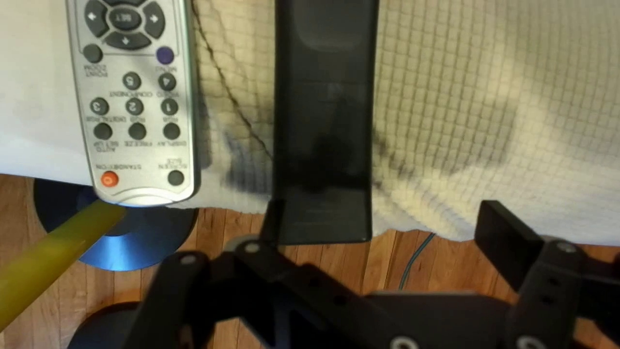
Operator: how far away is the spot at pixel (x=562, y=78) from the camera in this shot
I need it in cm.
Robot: 20.4 centimetres
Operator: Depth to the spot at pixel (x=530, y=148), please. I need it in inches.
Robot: 8.3 inches
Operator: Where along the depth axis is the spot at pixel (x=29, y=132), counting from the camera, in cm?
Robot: 18.7 centimetres
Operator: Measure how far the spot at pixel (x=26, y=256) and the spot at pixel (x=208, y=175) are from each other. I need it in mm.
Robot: 485 millimetres
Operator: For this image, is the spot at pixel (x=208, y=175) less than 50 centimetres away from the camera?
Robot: yes
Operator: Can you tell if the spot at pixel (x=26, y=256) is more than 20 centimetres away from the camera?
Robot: yes
